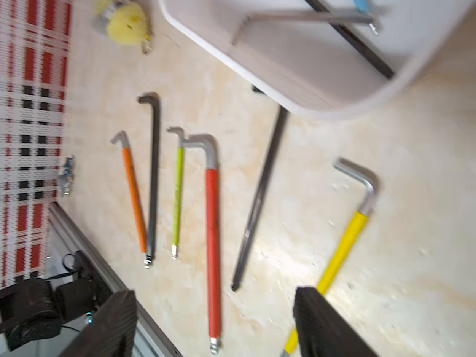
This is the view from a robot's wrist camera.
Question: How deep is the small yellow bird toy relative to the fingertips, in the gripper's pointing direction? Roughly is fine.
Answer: 33 centimeters

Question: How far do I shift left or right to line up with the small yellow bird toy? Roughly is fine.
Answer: 12 centimeters left

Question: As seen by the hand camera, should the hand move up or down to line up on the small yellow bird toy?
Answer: up

